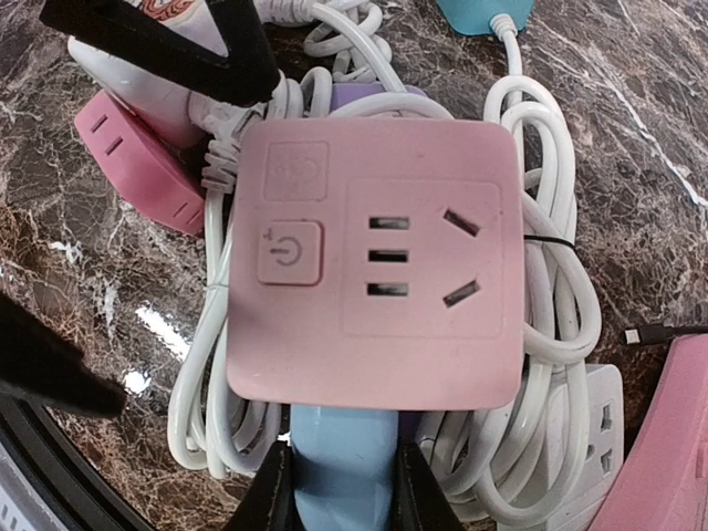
Query: How much distance separates the camera from the spot at (x=366, y=216)?
a. 0.341 m b. 0.071 m c. 0.033 m d. 0.156 m
Result: b
Query: What's the z-distance of the spot at (x=292, y=292) from the camera?
a. 0.282 m b. 0.071 m c. 0.564 m d. 0.141 m
Result: b
Query: Depth of the spot at (x=134, y=51) from the viewer?
a. 0.277 m b. 0.080 m c. 0.514 m d. 0.149 m
Result: b
Query: Estimate the camera's range to the spot at (x=316, y=141).
a. 0.074 m b. 0.046 m c. 0.028 m
Result: a
Query: Can you tell how much farther the camera is from the spot at (x=582, y=69) than from the spot at (x=628, y=516)?
a. 0.073 m b. 0.129 m
Result: a
Query: How far off is the spot at (x=47, y=121) from whoever took this picture?
a. 0.418 m b. 0.192 m
Result: b
